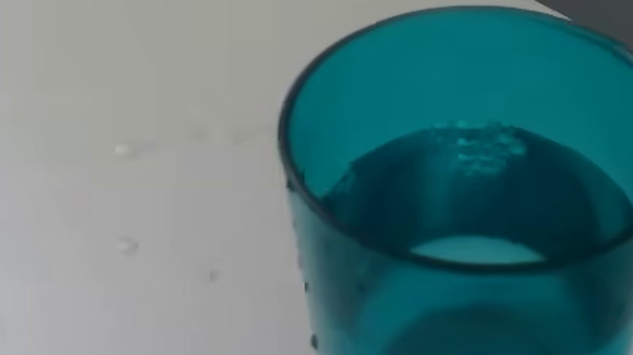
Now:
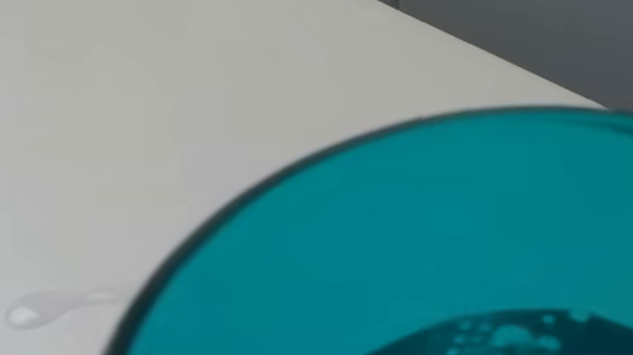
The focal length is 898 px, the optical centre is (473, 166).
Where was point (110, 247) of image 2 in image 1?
[177, 104]
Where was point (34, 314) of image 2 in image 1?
[128, 149]
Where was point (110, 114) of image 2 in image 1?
[164, 4]
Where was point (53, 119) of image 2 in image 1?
[120, 7]
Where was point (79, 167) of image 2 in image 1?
[145, 45]
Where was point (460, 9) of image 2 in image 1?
out of view
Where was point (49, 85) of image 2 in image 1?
out of view
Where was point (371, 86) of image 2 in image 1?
out of view
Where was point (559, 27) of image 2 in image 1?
out of view
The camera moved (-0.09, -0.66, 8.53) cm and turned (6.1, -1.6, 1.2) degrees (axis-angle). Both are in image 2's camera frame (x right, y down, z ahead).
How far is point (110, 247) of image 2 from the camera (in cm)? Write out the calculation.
Same point in image 1: (177, 104)
Lens distortion: small
Corrected for the turn = (177, 104) rotated by (-6.1, 1.6, -1.2) degrees = (205, 206)
Disparity in x = 205 - 110 = 95 px
Pixels from centre = 205 - 473 = -268 px
Depth = (focal length * move right - pixels from centre * move ahead) / disparity = (898 * (-0.09) - (-268) * 8.53) / 95 = (-80.82 - (-2286.04)) / 95 = 2205.22 / 95 = 23.2 cm
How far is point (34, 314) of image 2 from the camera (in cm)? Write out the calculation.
Same point in image 1: (128, 149)
Lens distortion: small
Corrected for the turn = (128, 149) rotated by (-6.1, 1.6, -1.2) degrees = (156, 251)
Disparity in x = 156 - 34 = 122 px
Pixels from centre = 156 - 473 = -317 px
Depth = (focal length * move right - pixels from centre * move ahead) / disparity = (898 * (-0.09) - (-317) * 8.53) / 122 = (-80.82 - (-2704.01)) / 122 = 2623.19 / 122 = 21.5 cm
